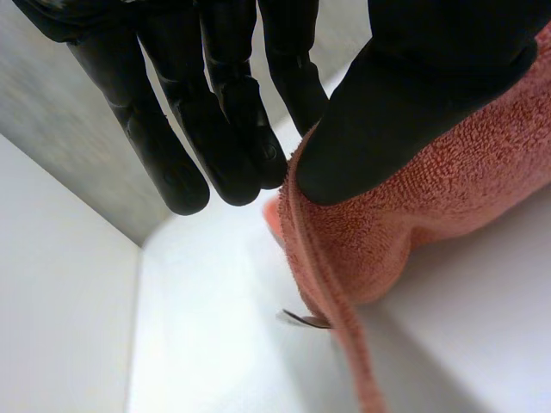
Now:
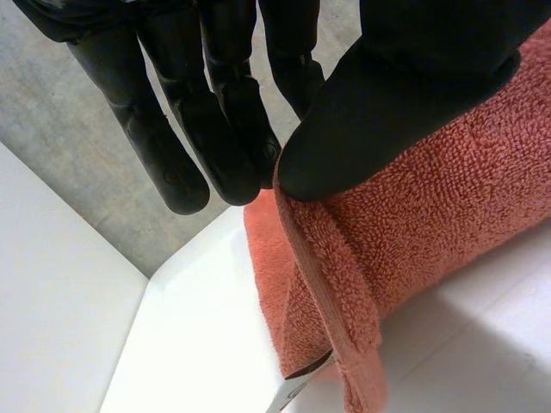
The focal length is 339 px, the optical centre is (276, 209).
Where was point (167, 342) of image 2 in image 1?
[177, 300]
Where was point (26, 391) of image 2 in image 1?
[85, 337]
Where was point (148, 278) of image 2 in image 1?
[139, 247]
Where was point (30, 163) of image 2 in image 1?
[28, 152]
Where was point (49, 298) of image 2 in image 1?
[78, 271]
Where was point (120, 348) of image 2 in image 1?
[134, 306]
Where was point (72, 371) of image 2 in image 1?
[108, 323]
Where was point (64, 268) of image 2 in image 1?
[80, 246]
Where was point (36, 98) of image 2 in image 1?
[30, 93]
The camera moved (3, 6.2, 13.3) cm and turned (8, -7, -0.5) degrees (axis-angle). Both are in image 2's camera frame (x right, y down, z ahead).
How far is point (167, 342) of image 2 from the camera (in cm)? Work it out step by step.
In image 1: (177, 300)
Lens distortion: small
Corrected for the turn = (177, 300) rotated by (-8, 7, 0.5) degrees = (216, 349)
Parallax in x = 216 - 167 = 49 px
Pixels from centre = 216 - 276 = -60 px
Depth = (focal length * move right - pixels from centre * move ahead) / parallax = (339 * 3 - (-60) * 13.3) / 49 = (1017 - (-798)) / 49 = 1815 / 49 = 37.0 cm
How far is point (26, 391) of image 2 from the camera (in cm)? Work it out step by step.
In image 1: (85, 337)
Lens distortion: small
Corrected for the turn = (85, 337) rotated by (-8, 7, 0.5) degrees = (125, 383)
Parallax in x = 125 - 26 = 99 px
Pixels from centre = 125 - 276 = -151 px
Depth = (focal length * move right - pixels from centre * move ahead) / parallax = (339 * 3 - (-151) * 13.3) / 99 = (1017 - (-2008.3)) / 99 = 3025.3 / 99 = 30.6 cm
